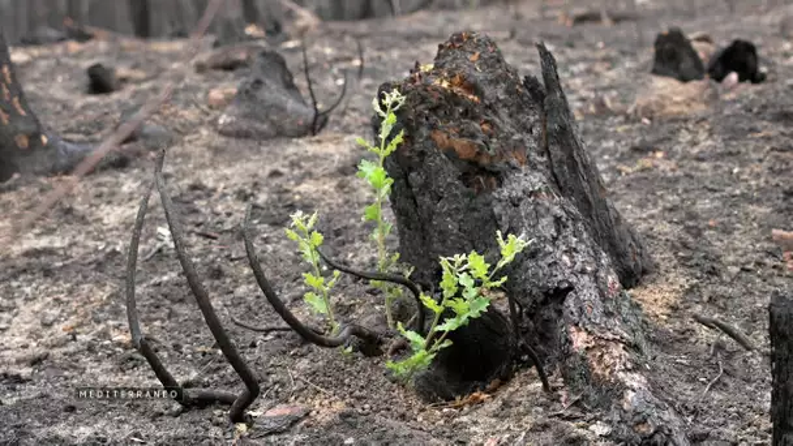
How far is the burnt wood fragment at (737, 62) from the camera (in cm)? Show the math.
Edge pixels: (707, 72), (765, 72)
True size ≈ 35.9 cm
Size in pixels = 765 - 707 = 58 px
Focal length ≈ 960 px
Distance = focal length · true size / size in pixels = 960 · 35.9 / 58 = 594.2 cm
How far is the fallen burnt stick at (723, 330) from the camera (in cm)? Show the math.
Edge pixels: (694, 313), (758, 350)
True size ≈ 23.0 cm
Size in pixels = √((758 - 694)² + (350 - 313)²) = 74 px
Distance = focal length · true size / size in pixels = 960 · 23.0 / 74 = 298.4 cm
